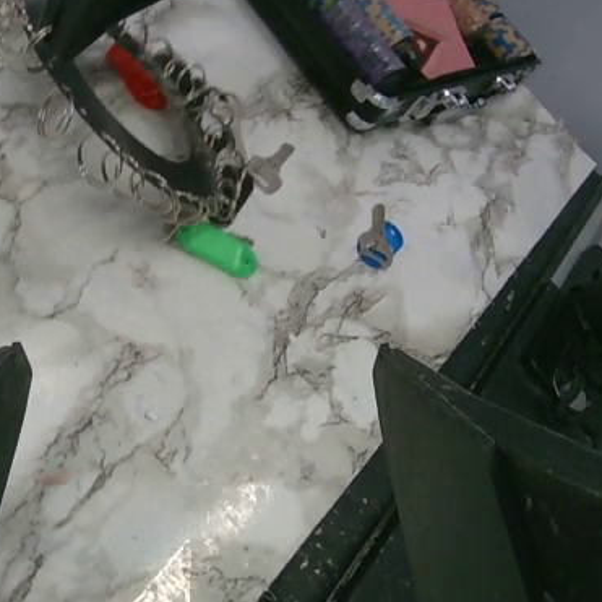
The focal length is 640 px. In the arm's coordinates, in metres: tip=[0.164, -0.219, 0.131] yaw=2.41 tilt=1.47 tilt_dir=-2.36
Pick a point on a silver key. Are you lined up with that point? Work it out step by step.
Silver key: pixel (263, 167)
Going straight down, the gripper lands at: (53, 493)
Gap right in the picture ≈ 0.097 m
Gap up in the picture ≈ 0.207 m
Picture right, in the arm's axes = (cos(yaw), sin(yaw)) = (cos(2.41), sin(2.41)) = (-0.744, 0.668)
Picture up, in the arm's axes = (-sin(yaw), cos(yaw)) = (-0.668, -0.744)
Move = gap right * picture right + gap up * picture up = 0.097 * (-0.744, 0.668) + 0.207 * (-0.668, -0.744) = (-0.210, -0.089) m
New position = tip + move = (0.164, -0.219) + (-0.210, -0.089) = (-0.046, -0.308) m
Distance to move = sqrt((-0.210)^2 + (-0.089)^2) = 0.228 m
Lined up (within 0.02 m)? 0.228 >= 0.02, so no
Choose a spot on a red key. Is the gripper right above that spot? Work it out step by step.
Red key: pixel (141, 83)
Going straight down, the gripper lands at: (53, 493)
Gap right in the picture ≈ 0.014 m
Gap up in the picture ≈ 0.233 m
Picture right, in the arm's axes = (cos(yaw), sin(yaw)) = (cos(2.41), sin(2.41)) = (-0.744, 0.668)
Picture up, in the arm's axes = (-sin(yaw), cos(yaw)) = (-0.668, -0.744)
Move = gap right * picture right + gap up * picture up = 0.014 * (-0.744, 0.668) + 0.233 * (-0.668, -0.744) = (-0.166, -0.164) m
New position = tip + move = (0.164, -0.219) + (-0.166, -0.164) = (-0.002, -0.383) m
Distance to move = sqrt((-0.166)^2 + (-0.164)^2) = 0.233 m
Lined up (within 0.02 m)? 0.233 >= 0.02, so no
